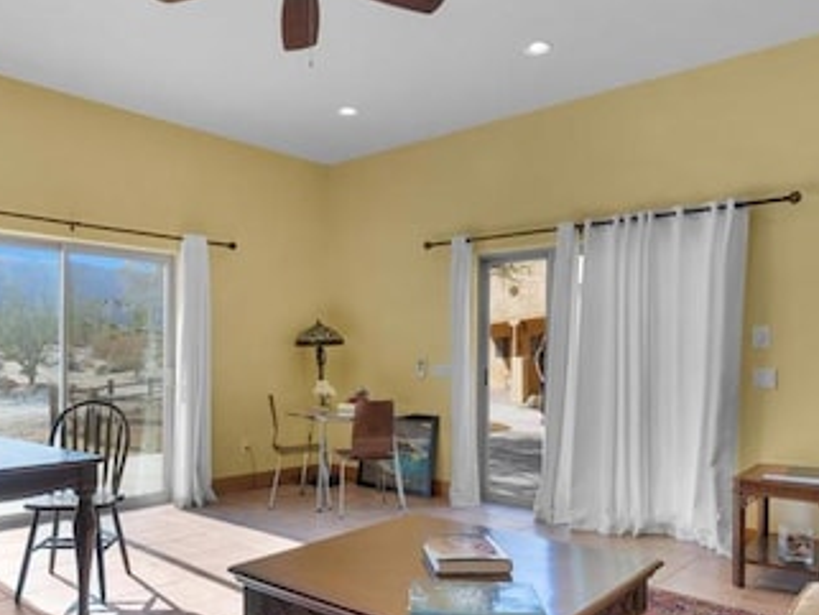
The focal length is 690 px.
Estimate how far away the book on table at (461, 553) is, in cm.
212.1
